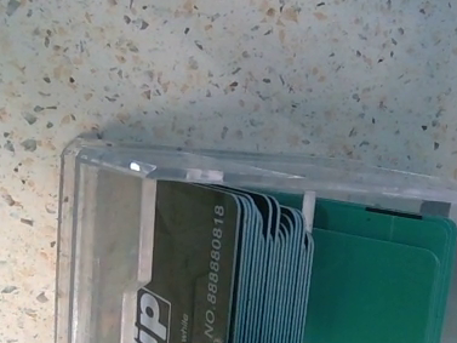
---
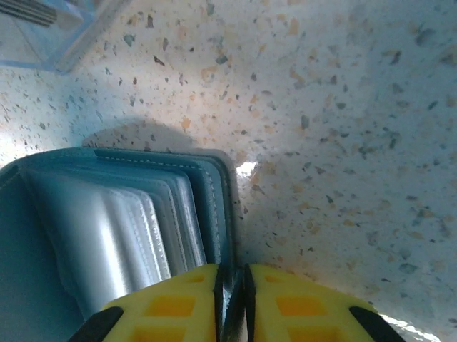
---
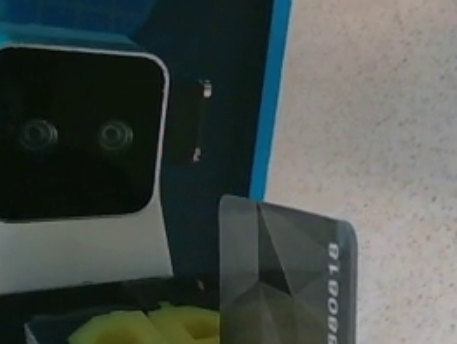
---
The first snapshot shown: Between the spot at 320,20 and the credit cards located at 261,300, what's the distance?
0.099 metres.
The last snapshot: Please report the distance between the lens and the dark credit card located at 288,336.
0.097 metres.
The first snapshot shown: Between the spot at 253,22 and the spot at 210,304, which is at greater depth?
The spot at 253,22.
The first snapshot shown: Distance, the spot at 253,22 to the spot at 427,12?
0.063 metres.
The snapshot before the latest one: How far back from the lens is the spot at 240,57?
0.068 metres.
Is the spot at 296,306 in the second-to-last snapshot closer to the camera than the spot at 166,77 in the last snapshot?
Yep.
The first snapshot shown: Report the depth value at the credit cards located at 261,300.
0.084 metres.
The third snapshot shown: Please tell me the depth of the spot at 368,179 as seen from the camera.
0.539 metres.
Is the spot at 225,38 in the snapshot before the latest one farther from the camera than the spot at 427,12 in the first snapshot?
Nope.
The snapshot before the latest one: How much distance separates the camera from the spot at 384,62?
0.054 metres.
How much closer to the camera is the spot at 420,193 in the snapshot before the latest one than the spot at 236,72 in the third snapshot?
0.740 metres.
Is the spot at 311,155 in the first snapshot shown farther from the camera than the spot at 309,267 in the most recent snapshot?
Yep.
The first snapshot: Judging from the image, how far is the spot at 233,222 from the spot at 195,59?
0.074 metres.
